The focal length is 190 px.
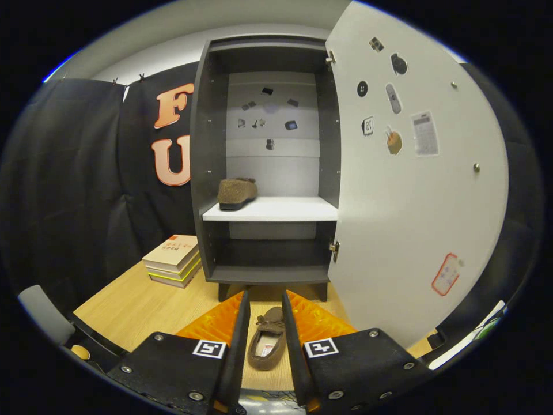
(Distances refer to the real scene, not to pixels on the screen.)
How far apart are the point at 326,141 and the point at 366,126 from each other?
29.7 centimetres

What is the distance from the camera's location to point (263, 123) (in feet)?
2.02

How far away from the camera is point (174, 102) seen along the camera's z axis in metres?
0.66

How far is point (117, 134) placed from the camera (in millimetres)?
682

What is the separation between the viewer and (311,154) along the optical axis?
65.0 centimetres

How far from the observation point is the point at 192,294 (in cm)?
46.4

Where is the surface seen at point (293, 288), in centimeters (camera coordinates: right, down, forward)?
(5.4, 27.6, 51.4)

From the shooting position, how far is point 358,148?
0.31 m

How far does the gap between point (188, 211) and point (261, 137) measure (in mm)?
492

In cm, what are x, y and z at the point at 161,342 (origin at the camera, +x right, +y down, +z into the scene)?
(-5.3, 7.2, 5.2)

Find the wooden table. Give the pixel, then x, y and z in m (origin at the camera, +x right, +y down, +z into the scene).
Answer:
(137, 305), at (-0.404, 0.329, 0.365)

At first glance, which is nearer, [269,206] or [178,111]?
[269,206]

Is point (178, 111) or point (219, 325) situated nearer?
point (219, 325)

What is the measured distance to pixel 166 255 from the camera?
1.656ft

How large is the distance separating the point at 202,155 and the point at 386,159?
0.38m

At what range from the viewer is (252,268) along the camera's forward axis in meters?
0.46

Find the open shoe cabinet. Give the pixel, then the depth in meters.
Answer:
(206, 144), 0.431 meters

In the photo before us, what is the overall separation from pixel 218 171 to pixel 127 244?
72.4 cm

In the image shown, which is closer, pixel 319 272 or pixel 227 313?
pixel 227 313
